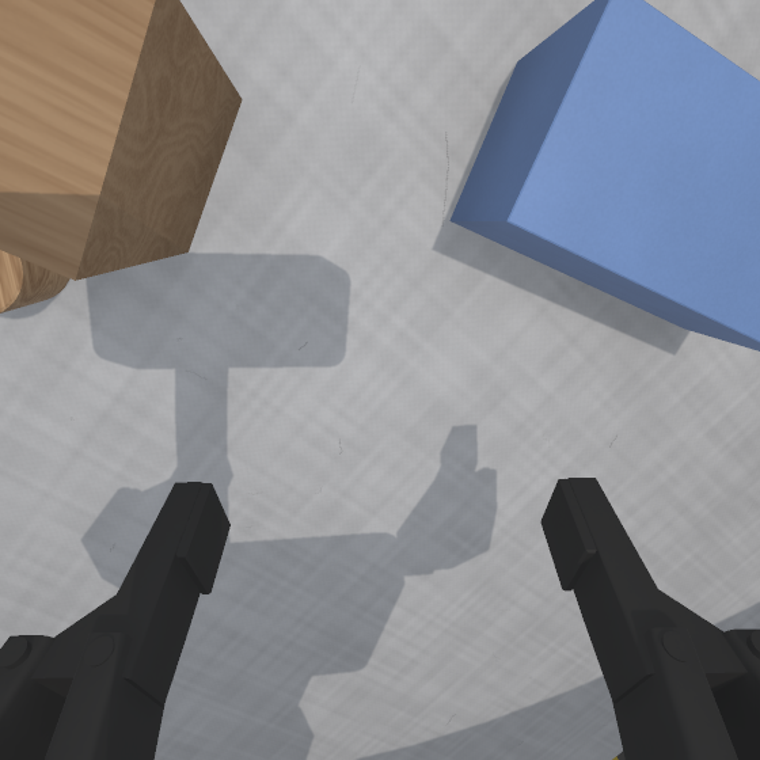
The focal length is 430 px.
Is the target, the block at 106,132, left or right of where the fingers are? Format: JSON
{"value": "left"}
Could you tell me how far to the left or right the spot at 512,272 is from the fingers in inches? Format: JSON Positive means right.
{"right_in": 1.7}
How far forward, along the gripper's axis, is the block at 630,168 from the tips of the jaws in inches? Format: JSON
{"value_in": 1.6}
